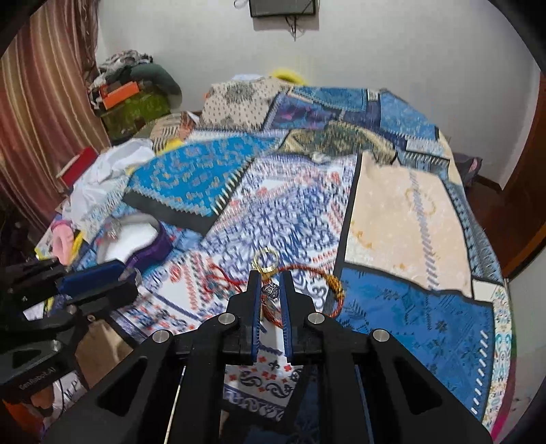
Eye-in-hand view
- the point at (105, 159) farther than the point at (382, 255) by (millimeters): 521
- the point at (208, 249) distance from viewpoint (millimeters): 188
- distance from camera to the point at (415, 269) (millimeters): 162
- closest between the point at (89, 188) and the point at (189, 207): point at (189, 207)
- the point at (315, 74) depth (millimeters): 1096
